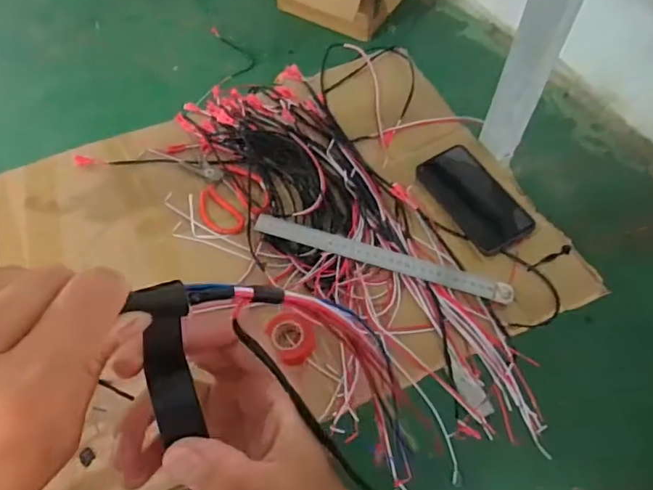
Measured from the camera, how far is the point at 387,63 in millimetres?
817

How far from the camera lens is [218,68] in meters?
1.70

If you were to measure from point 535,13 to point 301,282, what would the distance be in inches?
15.28

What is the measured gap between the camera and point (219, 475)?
20.4 cm

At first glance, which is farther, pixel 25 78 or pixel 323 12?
pixel 25 78

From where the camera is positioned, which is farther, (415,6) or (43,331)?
(415,6)

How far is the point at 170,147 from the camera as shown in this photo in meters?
0.76

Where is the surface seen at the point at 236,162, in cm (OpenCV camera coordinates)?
(-12.8, -11.7, 73.7)

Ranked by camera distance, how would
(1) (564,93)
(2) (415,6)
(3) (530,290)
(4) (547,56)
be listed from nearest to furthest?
(4) (547,56)
(3) (530,290)
(1) (564,93)
(2) (415,6)

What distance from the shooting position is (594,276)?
2.069ft

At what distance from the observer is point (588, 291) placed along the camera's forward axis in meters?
0.62

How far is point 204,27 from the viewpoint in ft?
5.81

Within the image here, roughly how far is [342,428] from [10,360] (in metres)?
0.44

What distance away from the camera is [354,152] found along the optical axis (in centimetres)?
75.8

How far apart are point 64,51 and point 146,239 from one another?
61.35 inches

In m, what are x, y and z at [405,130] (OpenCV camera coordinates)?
(0.113, -0.166, 0.768)

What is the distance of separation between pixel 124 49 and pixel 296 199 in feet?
4.77

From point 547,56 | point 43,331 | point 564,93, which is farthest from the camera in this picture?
point 564,93

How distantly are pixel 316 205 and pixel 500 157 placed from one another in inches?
10.06

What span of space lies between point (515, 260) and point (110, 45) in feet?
5.66

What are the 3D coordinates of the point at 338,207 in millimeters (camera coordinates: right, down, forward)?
(15, -50, 708)

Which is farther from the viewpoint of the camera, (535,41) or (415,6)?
(415,6)

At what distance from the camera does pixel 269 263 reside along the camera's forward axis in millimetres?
674
